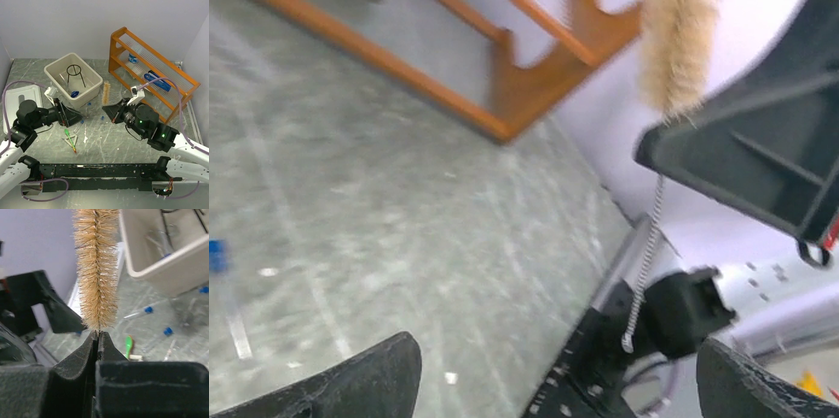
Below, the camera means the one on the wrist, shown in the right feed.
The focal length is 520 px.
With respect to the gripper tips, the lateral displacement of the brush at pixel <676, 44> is 4 cm right.
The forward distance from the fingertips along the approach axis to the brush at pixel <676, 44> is 9 cm.
